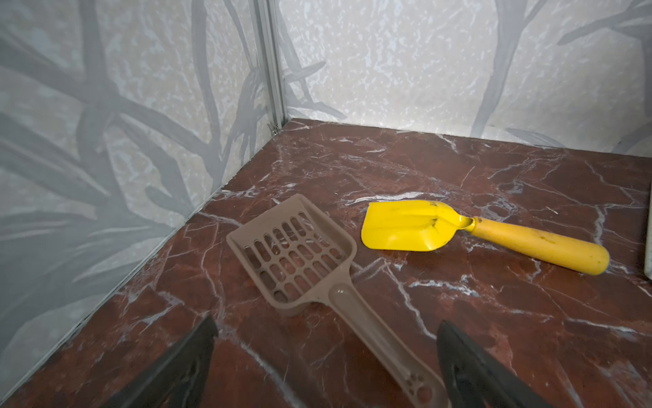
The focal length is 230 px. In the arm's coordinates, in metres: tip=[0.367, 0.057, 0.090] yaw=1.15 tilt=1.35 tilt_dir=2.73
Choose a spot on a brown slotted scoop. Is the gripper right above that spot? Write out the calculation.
Brown slotted scoop: at (293, 254)
Spot straight below the gripper: (327, 395)
Error right in the picture: about -0.032 m
Error up in the picture: about 0.105 m
Picture right, in the arm's axes = (cos(yaw), sin(yaw)) = (cos(1.15), sin(1.15)) = (0.408, 0.913)
Picture up, in the arm's axes = (-sin(yaw), cos(yaw)) = (-0.913, 0.408)
Move = error right * picture right + error up * picture up = -0.032 * (0.408, 0.913) + 0.105 * (-0.913, 0.408) = (-0.109, 0.014) m
New position = tip + move = (0.367, 0.057) + (-0.109, 0.014) = (0.258, 0.071) m
Distance to move = sqrt((-0.109)^2 + 0.014^2) = 0.110 m
Lined up (within 0.02 m)? 0.110 >= 0.02, so no
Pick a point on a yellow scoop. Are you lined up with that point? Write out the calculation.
Yellow scoop: at (406, 226)
Spot straight below the gripper: (327, 395)
Error right in the picture: about 0.079 m
Error up in the picture: about 0.117 m
Picture right, in the arm's axes = (cos(yaw), sin(yaw)) = (cos(1.15), sin(1.15)) = (0.408, 0.913)
Picture up, in the arm's axes = (-sin(yaw), cos(yaw)) = (-0.913, 0.408)
Move = error right * picture right + error up * picture up = 0.079 * (0.408, 0.913) + 0.117 * (-0.913, 0.408) = (-0.075, 0.120) m
New position = tip + move = (0.367, 0.057) + (-0.075, 0.120) = (0.292, 0.177) m
Distance to move = sqrt((-0.075)^2 + 0.120^2) = 0.142 m
Lined up (within 0.02 m)? 0.142 >= 0.02, so no
